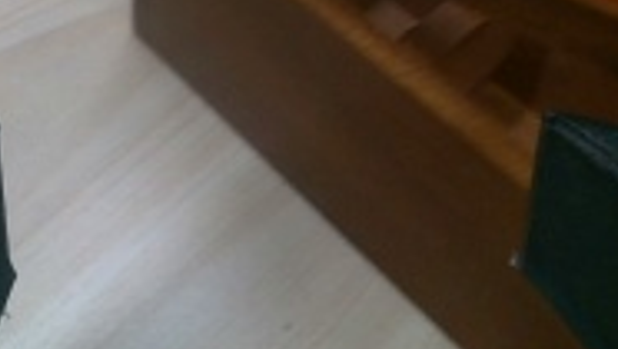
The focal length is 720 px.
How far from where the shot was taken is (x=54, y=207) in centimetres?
15.2

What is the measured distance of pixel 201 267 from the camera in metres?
0.15

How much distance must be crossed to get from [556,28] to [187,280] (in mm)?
85

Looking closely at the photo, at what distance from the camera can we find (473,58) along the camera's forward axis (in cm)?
13.2

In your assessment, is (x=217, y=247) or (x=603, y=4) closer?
(x=603, y=4)

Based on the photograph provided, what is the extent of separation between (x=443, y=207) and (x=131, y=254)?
0.211 feet

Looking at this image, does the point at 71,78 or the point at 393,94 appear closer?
the point at 393,94

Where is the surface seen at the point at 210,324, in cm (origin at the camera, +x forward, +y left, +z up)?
(14.9, 2.0, -3.0)

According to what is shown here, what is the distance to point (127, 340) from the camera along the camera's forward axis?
0.14 metres

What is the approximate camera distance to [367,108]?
0.445 feet

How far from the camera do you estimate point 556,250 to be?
9.5cm

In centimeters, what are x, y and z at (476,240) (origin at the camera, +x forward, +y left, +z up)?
(13.6, -2.9, -1.1)

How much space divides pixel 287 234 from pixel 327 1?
2.17 inches

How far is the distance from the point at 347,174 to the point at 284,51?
0.03m

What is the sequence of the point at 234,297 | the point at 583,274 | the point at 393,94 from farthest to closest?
the point at 234,297
the point at 393,94
the point at 583,274

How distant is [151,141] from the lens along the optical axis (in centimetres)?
16.6

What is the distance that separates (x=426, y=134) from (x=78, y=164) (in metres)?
0.08

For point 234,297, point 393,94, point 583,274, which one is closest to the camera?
point 583,274

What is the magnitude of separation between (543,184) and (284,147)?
73 millimetres

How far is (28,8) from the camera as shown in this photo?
176mm

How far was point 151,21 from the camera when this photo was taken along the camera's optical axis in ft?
0.56

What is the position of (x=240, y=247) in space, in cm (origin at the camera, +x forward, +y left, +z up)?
(15.8, 1.5, -1.6)

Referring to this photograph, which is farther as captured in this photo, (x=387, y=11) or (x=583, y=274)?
(x=387, y=11)
